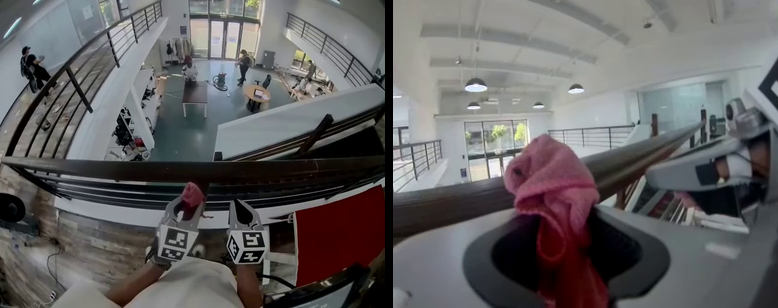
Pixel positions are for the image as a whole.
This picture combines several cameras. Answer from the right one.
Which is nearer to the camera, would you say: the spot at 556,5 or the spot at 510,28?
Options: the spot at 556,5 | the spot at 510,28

the spot at 556,5

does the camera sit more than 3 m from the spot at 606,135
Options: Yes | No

Yes

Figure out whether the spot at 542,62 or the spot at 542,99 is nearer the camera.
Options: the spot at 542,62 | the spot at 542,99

the spot at 542,62

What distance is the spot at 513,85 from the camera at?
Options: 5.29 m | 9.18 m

5.29 m

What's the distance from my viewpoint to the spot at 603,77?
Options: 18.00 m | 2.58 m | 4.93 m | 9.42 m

4.93 m

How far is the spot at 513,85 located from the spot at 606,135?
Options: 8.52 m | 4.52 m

4.52 m

